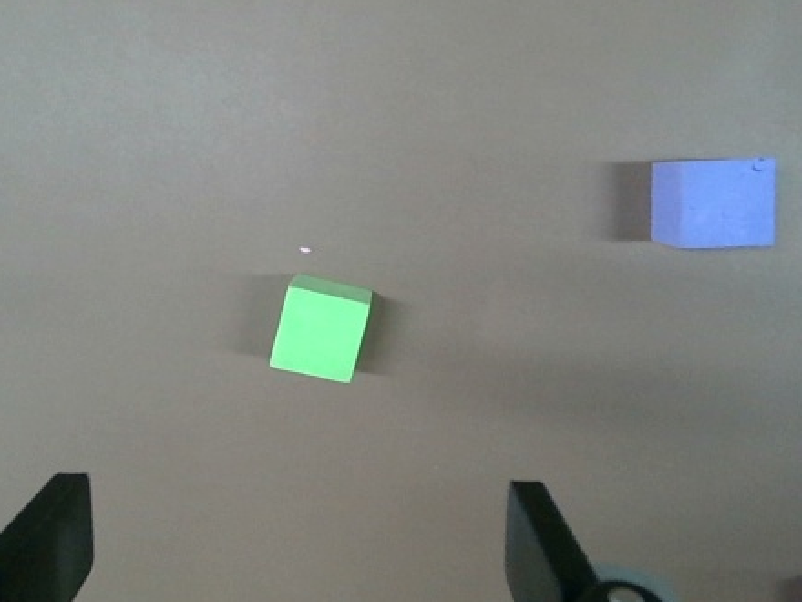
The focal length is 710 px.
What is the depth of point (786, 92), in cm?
52.2
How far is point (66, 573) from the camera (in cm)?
13.9
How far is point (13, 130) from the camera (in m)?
0.561
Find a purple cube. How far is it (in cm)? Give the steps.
Location: (717, 203)
Edges: (712, 160), (715, 246)
Size in the image = sqrt((715 - 712)^2 + (246 - 160)^2) = 86 px
Physical size: about 5.8 cm
Depth = focal length * physical size / size in the image = 710 * 5.8 / 86 = 47.9 cm
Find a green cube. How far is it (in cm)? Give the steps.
Location: (325, 312)
Edges: (282, 319), (361, 338)
Size in the image = sqrt((361 - 282)^2 + (338 - 319)^2) = 81 px
Physical size: about 5.8 cm
Depth = focal length * physical size / size in the image = 710 * 5.8 / 81 = 50.8 cm
